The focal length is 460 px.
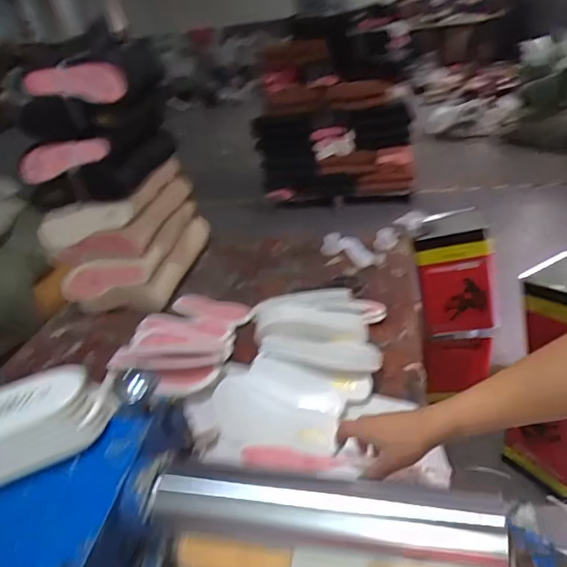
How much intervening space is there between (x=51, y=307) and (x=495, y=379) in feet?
3.23

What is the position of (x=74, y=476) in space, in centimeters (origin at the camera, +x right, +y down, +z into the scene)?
(-16.3, 15.0, 35.5)

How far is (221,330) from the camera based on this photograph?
102.4cm

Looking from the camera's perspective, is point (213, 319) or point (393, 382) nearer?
point (393, 382)

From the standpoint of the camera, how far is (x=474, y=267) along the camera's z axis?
143.3cm

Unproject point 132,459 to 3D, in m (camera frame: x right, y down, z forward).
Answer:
(-0.120, 0.140, 0.363)

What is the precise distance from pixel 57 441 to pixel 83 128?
29.91 inches

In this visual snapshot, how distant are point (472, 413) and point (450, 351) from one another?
3.806ft

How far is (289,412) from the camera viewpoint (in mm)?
774

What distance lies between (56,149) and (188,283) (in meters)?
0.43

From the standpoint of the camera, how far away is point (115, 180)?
1.02 m

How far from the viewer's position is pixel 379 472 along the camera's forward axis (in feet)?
1.76

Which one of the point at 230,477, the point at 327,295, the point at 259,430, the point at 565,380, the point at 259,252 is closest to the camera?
the point at 230,477

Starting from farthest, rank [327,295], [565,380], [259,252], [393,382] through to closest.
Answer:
[259,252]
[327,295]
[393,382]
[565,380]

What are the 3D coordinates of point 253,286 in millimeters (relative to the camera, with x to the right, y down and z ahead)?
(-77, 7, 1181)

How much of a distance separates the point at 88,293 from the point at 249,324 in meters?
0.41

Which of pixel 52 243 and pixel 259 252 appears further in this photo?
pixel 259 252

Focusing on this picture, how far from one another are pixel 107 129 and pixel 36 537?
82.5 cm

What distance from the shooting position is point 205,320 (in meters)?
1.04

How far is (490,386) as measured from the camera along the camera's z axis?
47.7 cm

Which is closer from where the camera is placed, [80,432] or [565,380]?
[80,432]

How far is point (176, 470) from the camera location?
0.36 metres

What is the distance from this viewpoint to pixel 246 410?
78.0 cm
